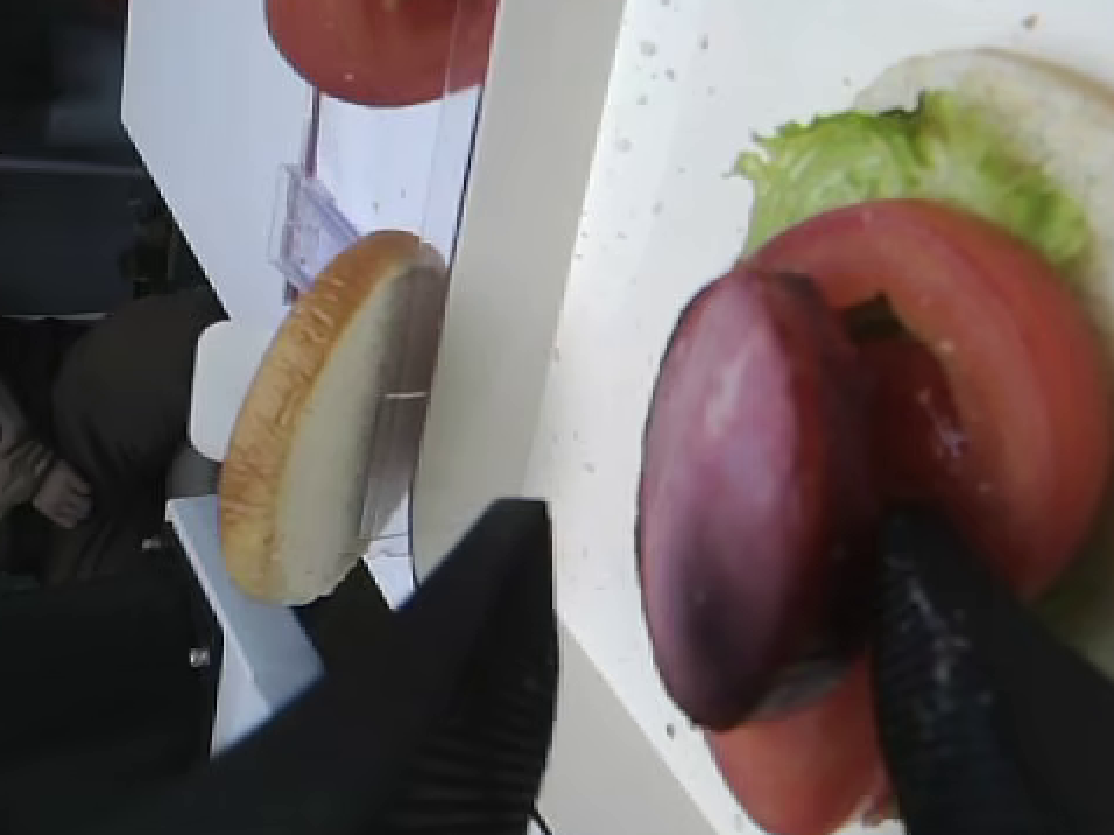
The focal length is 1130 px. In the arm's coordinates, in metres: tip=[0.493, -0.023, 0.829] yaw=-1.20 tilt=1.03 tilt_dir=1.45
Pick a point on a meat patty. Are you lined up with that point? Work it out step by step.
Meat patty: pixel (758, 497)
Spot straight below the gripper: (717, 589)
Gap right in the image ≈ 0.008 m
Gap up in the image ≈ 0.011 m
Image right, in the arm's axes = (cos(yaw), sin(yaw)) = (cos(-1.20), sin(-1.20)) = (0.362, -0.932)
Image up, in the arm's axes = (-sin(yaw), cos(yaw)) = (0.932, 0.362)
Move = gap right × image right + gap up × image up = 0.008 × (0.362, -0.932) + 0.011 × (0.932, 0.362) = (0.013, -0.003) m
New position = tip + move = (0.493, -0.023) + (0.013, -0.003) = (0.506, -0.026) m
Distance to move = √(0.013² + (-0.003)²) = 0.013 m
Lined up (within 0.02 m)? 0.013 < 0.02, so yes
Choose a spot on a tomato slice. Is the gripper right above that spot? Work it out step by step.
Tomato slice: pixel (991, 383)
Spot straight below the gripper: (717, 589)
Gap right in the image ≈ 0.016 m
Gap up in the image ≈ 0.022 m
Image right, in the arm's axes = (cos(yaw), sin(yaw)) = (cos(-1.20), sin(-1.20)) = (0.362, -0.932)
Image up, in the arm's axes = (-sin(yaw), cos(yaw)) = (0.932, 0.362)
Move = gap right × image right + gap up × image up = 0.016 × (0.362, -0.932) + 0.022 × (0.932, 0.362) = (0.026, -0.007) m
New position = tip + move = (0.493, -0.023) + (0.026, -0.007) = (0.519, -0.030) m
Distance to move = √(0.026² + (-0.007)²) = 0.027 m
Lined up (within 0.02 m)? 0.027 ≥ 0.02, so no
